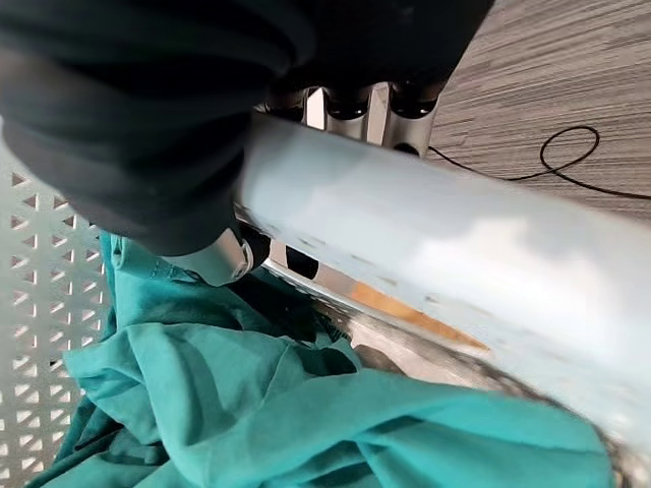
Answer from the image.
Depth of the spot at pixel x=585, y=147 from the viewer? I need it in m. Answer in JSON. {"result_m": 0.701}
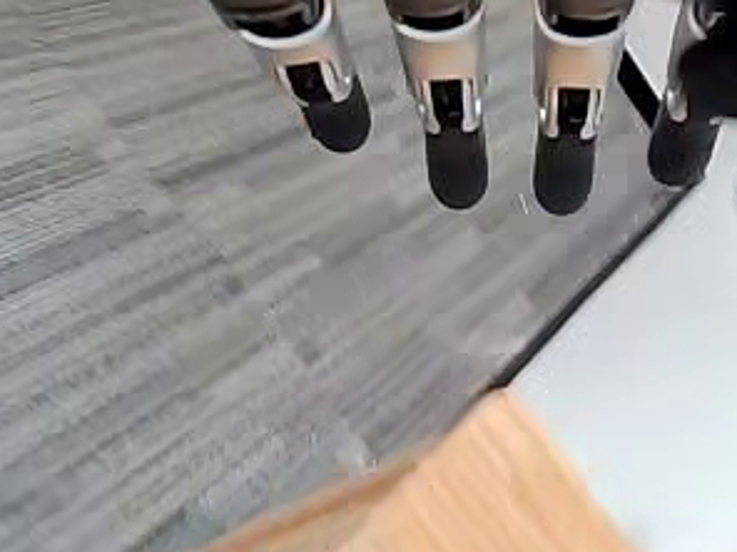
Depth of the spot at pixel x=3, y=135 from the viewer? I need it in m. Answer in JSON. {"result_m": 0.706}
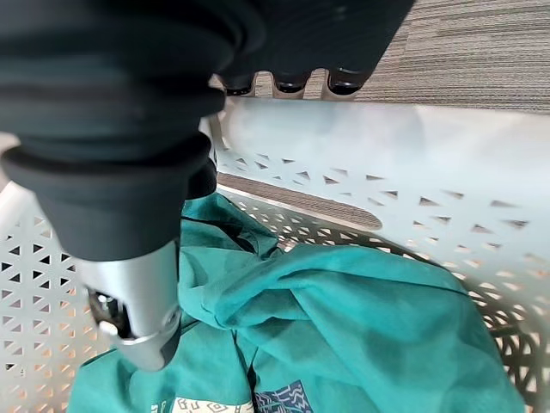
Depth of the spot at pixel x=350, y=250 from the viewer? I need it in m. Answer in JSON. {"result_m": 0.139}
